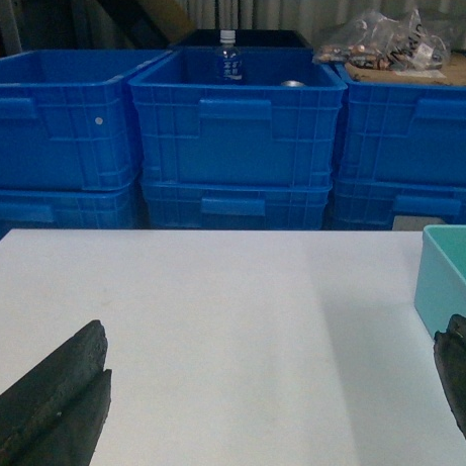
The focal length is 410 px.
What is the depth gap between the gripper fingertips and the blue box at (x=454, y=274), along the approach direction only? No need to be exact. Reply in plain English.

For the fingertips to be even with the blue box at (x=454, y=274), the arm must advance 23 centimetres.

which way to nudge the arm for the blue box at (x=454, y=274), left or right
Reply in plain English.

From the hand's current position, the blue box at (x=454, y=274) is to the right.

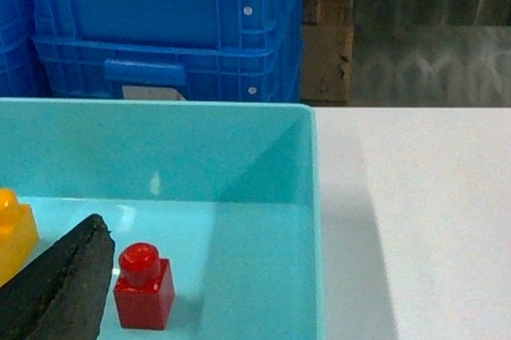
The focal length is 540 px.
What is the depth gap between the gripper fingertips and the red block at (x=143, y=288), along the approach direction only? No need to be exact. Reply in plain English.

For the fingertips to be even with the red block at (x=143, y=288), the arm must advance 16 centimetres.

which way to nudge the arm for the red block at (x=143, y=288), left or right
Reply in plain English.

From the hand's current position, the red block at (x=143, y=288) is to the left.

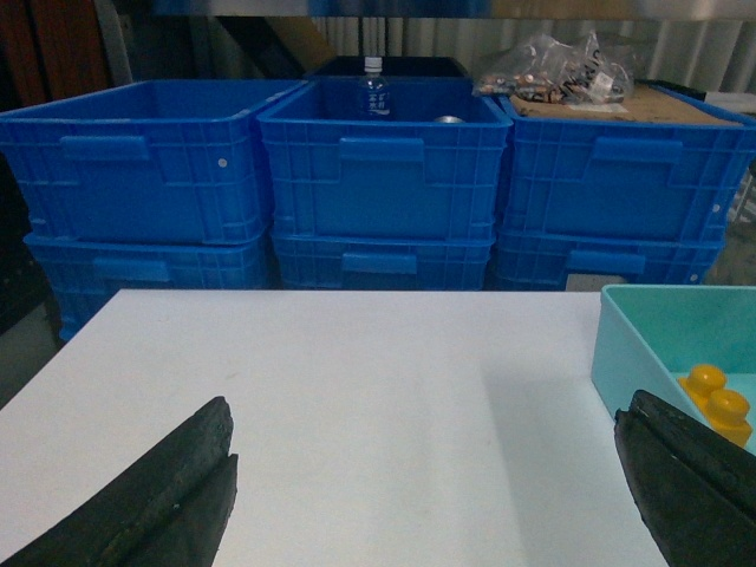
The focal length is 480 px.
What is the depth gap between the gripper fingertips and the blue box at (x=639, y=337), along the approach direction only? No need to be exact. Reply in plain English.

For the fingertips to be even with the blue box at (x=639, y=337), the arm must advance 23 centimetres.

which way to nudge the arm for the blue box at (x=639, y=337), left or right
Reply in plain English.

From the hand's current position, the blue box at (x=639, y=337) is to the right.

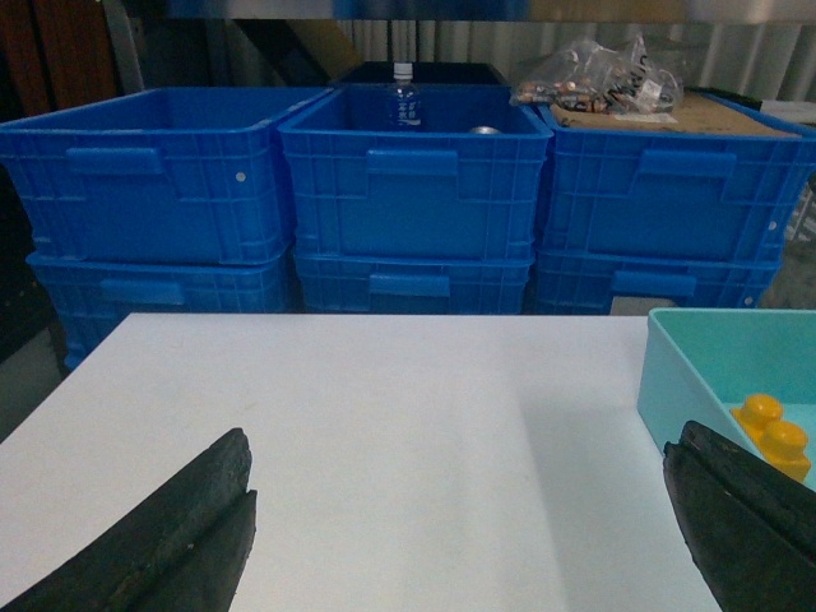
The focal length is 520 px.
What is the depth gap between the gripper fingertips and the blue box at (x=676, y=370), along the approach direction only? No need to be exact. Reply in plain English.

For the fingertips to be even with the blue box at (x=676, y=370), the arm must advance 24 centimetres.

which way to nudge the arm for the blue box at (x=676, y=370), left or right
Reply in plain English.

From the hand's current position, the blue box at (x=676, y=370) is to the right.

